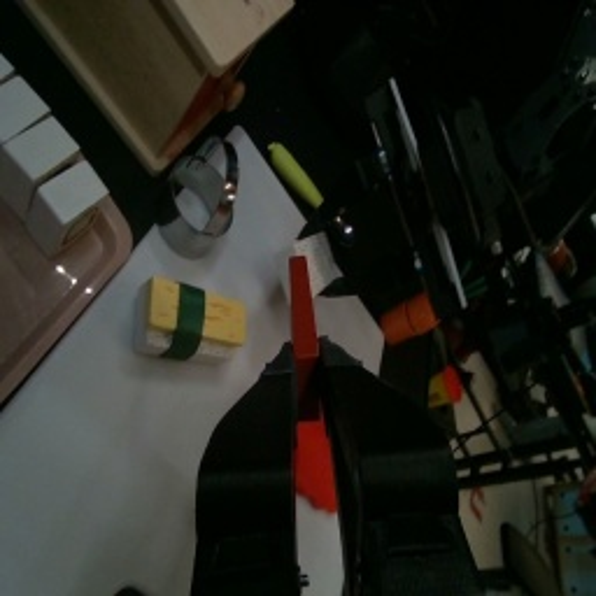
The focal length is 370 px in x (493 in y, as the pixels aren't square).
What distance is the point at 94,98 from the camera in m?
0.291

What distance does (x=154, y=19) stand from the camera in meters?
0.252

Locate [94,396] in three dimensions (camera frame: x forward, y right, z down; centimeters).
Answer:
(23.2, -13.1, 4.7)

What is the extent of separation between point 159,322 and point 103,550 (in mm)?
107

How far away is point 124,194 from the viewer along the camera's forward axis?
0.290 m

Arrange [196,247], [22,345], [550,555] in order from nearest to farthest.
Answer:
[22,345] → [196,247] → [550,555]

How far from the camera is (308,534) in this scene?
0.312 m

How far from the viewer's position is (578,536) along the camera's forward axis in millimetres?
2192

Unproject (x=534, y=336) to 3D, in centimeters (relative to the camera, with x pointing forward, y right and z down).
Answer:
(69.1, 44.9, 5.2)

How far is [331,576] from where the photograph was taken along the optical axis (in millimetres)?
317

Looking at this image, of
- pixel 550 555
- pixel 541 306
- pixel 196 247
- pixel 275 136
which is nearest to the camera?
pixel 196 247

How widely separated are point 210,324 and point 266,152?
223 millimetres

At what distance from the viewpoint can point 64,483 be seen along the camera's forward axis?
21.1 cm

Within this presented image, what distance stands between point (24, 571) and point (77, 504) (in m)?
0.031

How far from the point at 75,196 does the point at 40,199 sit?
0.060 ft

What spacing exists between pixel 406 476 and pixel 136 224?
274mm

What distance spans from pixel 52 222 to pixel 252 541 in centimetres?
21.4

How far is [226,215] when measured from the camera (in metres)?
0.280

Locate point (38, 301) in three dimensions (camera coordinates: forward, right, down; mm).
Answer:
(226, -163, 1)

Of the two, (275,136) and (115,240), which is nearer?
(115,240)

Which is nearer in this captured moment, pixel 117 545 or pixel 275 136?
pixel 117 545

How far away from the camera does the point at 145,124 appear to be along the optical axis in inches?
11.70

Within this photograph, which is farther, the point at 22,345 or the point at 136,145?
the point at 136,145
